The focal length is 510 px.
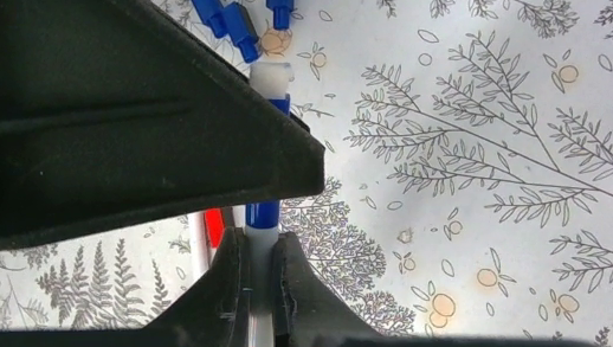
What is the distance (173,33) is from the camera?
103 millimetres

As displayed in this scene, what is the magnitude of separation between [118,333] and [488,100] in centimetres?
23.6

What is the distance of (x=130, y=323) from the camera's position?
1.058ft

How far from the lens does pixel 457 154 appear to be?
0.816ft

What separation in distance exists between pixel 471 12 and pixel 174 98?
185mm

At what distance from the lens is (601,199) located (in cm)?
22.6

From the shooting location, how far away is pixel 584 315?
227 mm

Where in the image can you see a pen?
[260, 346]

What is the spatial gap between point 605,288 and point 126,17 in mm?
220

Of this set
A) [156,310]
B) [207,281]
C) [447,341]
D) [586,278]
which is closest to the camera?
[447,341]

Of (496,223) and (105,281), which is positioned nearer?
(496,223)

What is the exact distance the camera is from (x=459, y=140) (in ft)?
0.81

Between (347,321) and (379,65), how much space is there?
200 mm

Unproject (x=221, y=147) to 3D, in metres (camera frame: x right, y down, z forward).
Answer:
(-0.019, -0.006, 0.114)

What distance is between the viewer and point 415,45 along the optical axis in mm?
257

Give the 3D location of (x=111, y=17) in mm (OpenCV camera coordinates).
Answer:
(-39, -31, 99)

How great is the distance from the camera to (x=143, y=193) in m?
0.11

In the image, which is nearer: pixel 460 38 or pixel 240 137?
pixel 240 137
